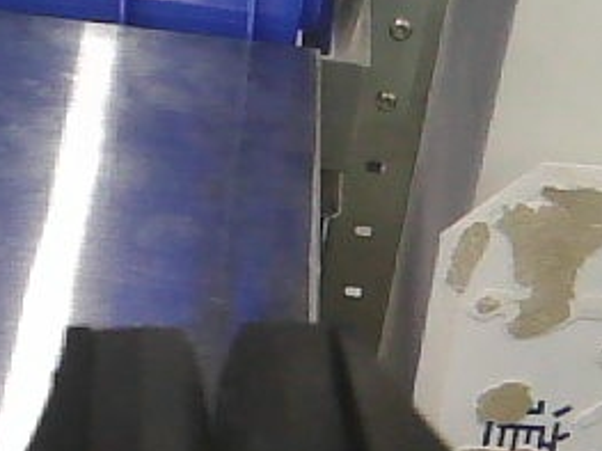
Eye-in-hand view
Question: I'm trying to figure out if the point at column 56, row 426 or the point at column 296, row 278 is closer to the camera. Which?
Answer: the point at column 56, row 426

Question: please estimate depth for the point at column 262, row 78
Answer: 20.0 in

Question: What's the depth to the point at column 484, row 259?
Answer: 33.1 in

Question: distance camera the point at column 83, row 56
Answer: 20.0 in

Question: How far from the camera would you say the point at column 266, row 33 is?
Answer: 21.8 in

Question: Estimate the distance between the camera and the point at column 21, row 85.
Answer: 18.8 in

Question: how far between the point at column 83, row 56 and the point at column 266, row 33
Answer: 3.8 in

